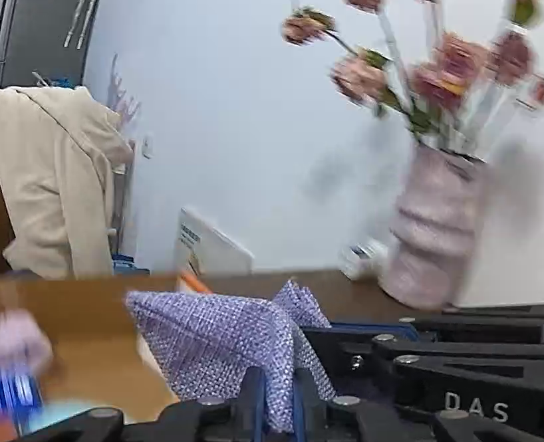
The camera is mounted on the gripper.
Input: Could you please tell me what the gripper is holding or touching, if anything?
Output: The gripper appears to be holding a piece of speckled, light purple fabric.
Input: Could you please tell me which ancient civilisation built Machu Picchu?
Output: The Inca civilisation
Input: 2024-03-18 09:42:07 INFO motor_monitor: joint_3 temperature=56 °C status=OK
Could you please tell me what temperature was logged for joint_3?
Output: The logged temperature for joint_3 was 56 °C.
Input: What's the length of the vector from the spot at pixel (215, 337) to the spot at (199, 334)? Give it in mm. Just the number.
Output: 6
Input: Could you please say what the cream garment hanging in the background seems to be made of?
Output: Fabric
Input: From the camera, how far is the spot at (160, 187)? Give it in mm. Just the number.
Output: 1736
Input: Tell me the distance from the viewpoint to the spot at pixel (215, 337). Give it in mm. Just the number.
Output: 157
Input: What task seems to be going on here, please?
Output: The robot seems to be picking up or moving a piece of cloth.
